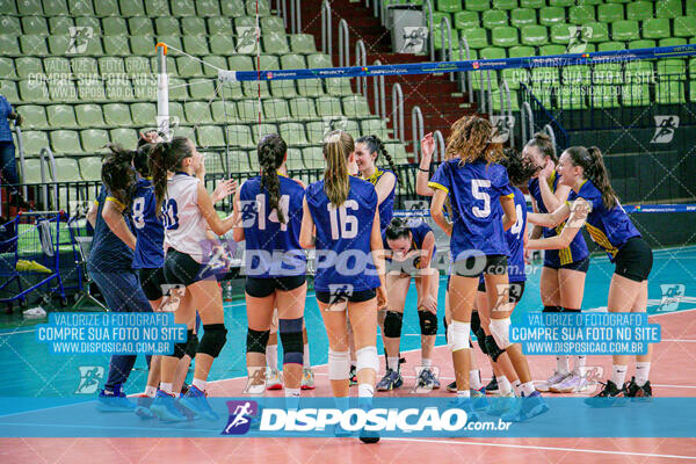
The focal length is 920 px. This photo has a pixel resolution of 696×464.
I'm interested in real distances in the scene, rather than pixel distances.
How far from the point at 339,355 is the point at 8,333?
567 centimetres

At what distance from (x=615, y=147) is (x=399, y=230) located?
9.27 m

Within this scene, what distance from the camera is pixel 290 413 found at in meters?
5.57

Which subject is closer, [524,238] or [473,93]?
[524,238]

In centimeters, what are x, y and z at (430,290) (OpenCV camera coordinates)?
(59, 41, 650)

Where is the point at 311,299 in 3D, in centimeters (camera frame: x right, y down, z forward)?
(-46, 85, 1157)

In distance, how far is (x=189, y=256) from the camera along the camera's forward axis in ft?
18.6

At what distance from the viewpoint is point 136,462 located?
4.98 m

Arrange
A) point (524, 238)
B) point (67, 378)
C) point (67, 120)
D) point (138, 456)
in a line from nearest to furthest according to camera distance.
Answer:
point (138, 456)
point (524, 238)
point (67, 378)
point (67, 120)

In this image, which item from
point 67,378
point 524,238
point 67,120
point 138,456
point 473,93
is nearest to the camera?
point 138,456

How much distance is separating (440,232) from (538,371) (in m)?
5.63

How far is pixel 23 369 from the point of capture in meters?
7.85

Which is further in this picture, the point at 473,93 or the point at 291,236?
the point at 473,93

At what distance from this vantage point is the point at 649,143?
49.2 feet

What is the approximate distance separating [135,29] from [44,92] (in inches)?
75.9

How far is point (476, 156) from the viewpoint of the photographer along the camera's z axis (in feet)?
18.2

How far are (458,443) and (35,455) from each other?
7.80ft

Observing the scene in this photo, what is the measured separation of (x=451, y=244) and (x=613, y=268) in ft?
26.8

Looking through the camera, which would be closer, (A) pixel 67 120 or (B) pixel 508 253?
(B) pixel 508 253

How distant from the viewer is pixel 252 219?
5.58m

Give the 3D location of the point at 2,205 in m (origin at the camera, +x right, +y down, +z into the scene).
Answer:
(-4.29, -0.32, 11.47)

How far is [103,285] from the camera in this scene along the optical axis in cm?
629

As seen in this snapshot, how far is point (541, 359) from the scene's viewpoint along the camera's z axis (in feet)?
24.5
